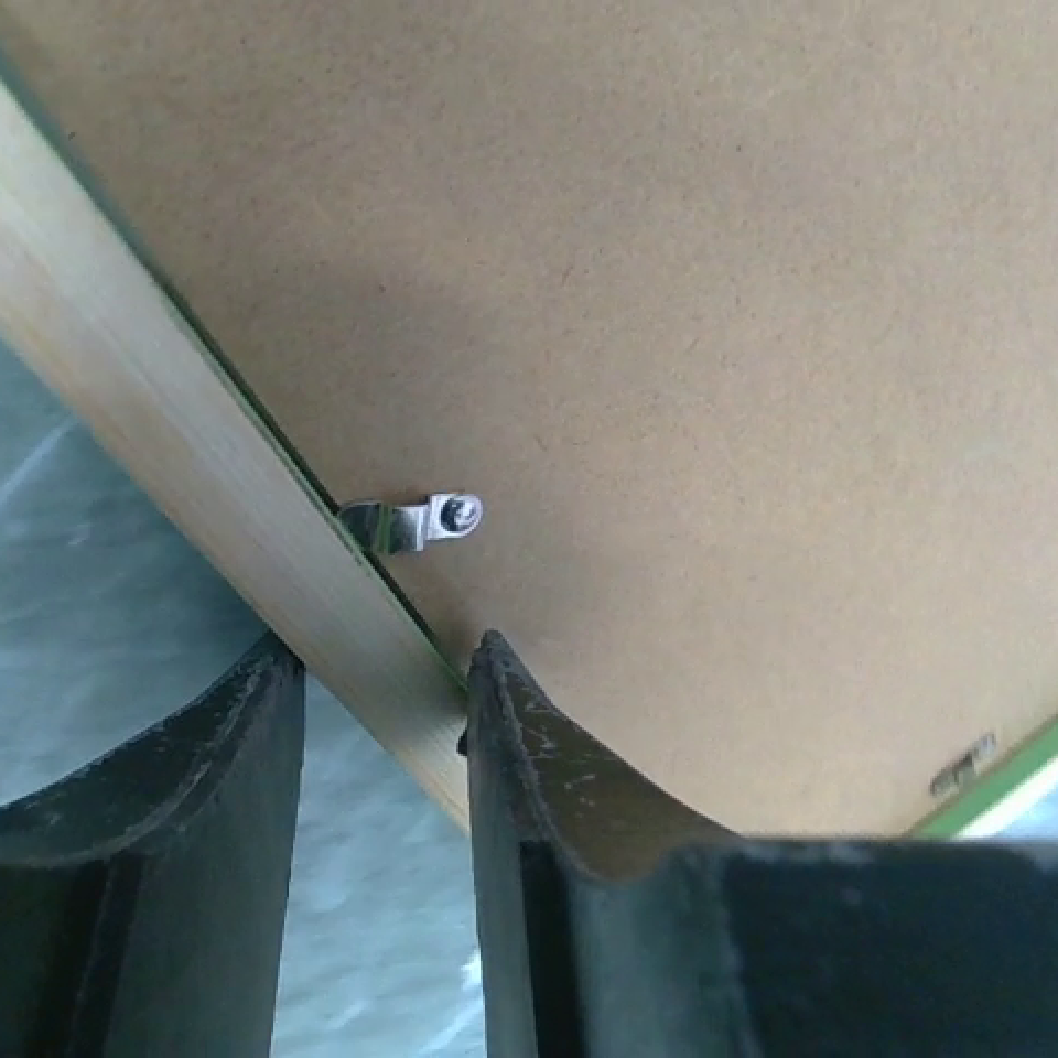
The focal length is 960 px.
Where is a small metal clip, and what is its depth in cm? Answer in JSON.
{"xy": [393, 527], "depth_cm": 13.4}
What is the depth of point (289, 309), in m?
0.12
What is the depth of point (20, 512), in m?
0.12
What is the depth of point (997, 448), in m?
0.18
